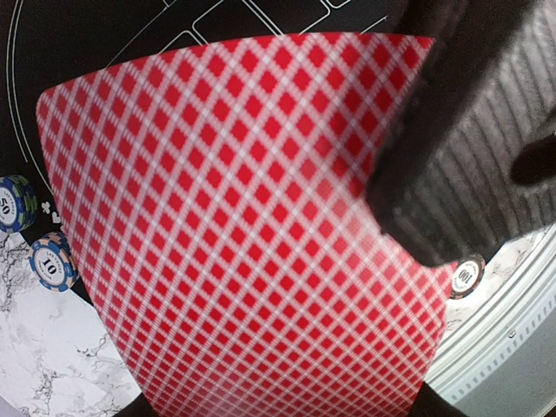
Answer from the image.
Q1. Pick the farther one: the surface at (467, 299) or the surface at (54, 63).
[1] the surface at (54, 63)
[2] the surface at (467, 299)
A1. 2

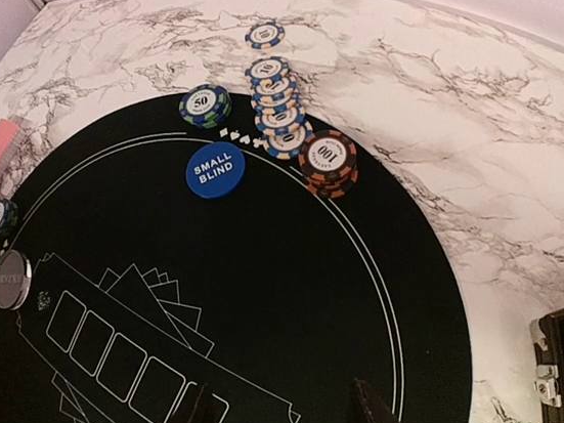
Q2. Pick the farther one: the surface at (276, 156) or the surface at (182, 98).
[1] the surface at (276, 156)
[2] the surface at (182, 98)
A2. 2

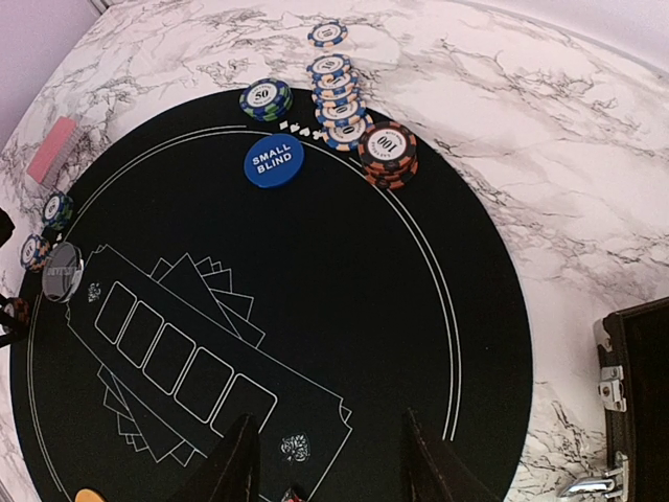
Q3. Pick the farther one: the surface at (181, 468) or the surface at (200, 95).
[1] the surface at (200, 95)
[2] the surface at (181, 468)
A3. 1

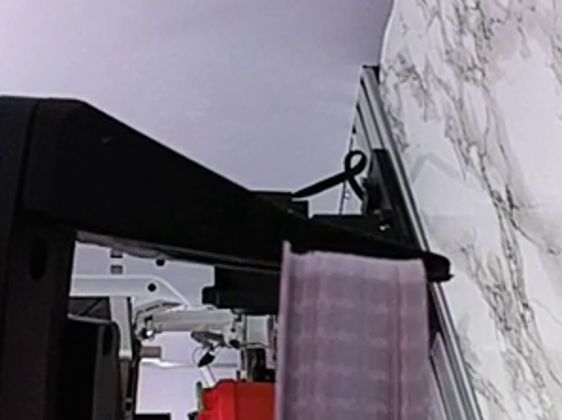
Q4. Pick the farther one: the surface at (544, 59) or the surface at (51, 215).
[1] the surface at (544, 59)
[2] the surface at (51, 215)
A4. 1

